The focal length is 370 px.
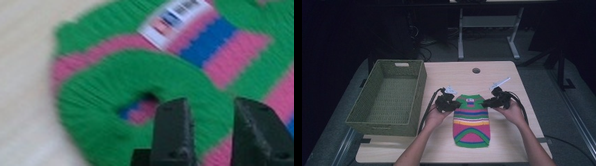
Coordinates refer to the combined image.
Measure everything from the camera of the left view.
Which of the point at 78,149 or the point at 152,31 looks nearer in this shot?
the point at 78,149

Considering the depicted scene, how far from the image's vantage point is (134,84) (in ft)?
0.54

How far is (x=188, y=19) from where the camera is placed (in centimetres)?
18.6

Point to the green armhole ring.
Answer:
(107, 98)

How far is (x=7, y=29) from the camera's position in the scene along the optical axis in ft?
0.61

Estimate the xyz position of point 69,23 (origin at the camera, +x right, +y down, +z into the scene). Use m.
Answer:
(-0.037, -0.029, 0.186)

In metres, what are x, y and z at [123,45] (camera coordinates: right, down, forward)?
(-0.011, -0.017, 0.176)

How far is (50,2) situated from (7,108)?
62 millimetres

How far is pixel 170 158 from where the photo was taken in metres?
0.08

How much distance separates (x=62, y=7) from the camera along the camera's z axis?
0.20 metres

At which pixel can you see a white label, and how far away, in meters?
(179,17), 0.186 meters

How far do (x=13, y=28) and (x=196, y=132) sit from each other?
0.10 metres

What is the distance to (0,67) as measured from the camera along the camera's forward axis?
176 mm

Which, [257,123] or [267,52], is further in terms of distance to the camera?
[267,52]

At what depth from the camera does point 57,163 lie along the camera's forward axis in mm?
154

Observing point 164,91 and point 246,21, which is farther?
point 246,21

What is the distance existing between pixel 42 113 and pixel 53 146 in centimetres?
1.6

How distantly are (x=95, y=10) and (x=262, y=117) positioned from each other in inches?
4.71

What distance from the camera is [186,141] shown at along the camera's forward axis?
0.08 meters
